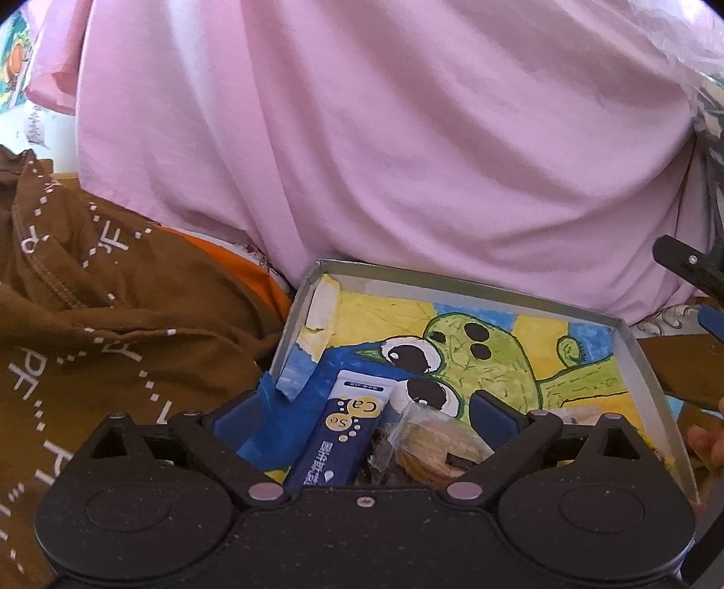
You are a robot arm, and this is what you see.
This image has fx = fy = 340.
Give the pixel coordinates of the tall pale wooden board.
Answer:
I can't tell, because I don't see any tall pale wooden board.
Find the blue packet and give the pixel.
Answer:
(337,449)
